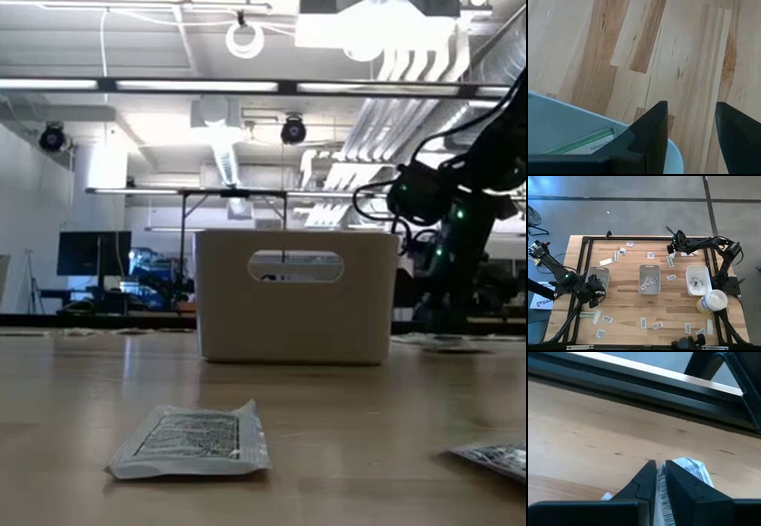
the green-white strip at (581,141) lateral offset from the fingertips: Left 0.110 metres.
fingertip plane to the green-white strip at (581,141): 0.086 metres.
wrist image vertical delta from the tool axis to the green-white strip at (581,141): Down 0.084 metres.
